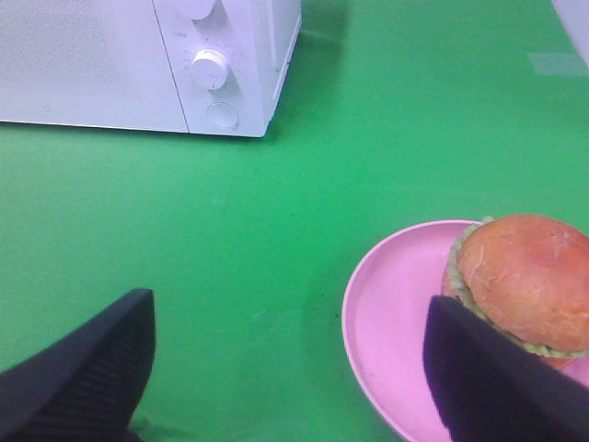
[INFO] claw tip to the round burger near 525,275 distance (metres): 0.214
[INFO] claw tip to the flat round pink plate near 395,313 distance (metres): 0.279
